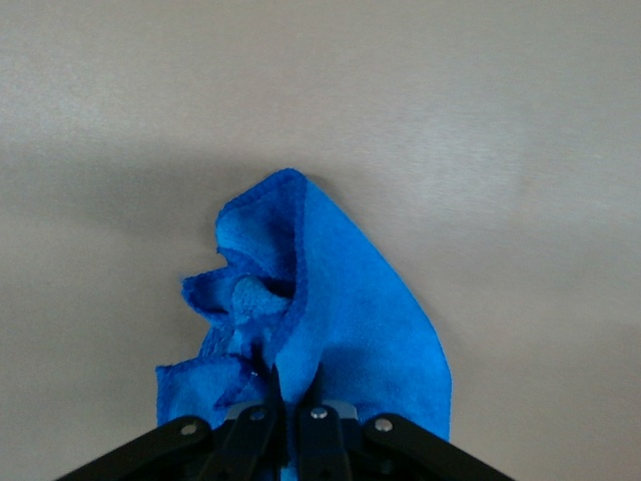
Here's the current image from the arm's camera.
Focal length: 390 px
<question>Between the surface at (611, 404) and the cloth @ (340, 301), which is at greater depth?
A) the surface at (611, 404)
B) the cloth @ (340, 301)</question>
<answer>A) the surface at (611, 404)</answer>
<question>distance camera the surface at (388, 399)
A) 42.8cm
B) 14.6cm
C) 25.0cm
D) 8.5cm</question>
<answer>B) 14.6cm</answer>
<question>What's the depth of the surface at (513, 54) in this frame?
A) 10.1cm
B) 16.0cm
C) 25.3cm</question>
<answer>B) 16.0cm</answer>
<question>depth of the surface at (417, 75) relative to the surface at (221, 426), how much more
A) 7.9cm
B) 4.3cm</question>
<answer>B) 4.3cm</answer>
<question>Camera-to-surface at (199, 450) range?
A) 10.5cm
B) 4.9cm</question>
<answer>A) 10.5cm</answer>
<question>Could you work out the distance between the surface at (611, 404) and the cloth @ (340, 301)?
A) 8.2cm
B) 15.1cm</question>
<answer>B) 15.1cm</answer>
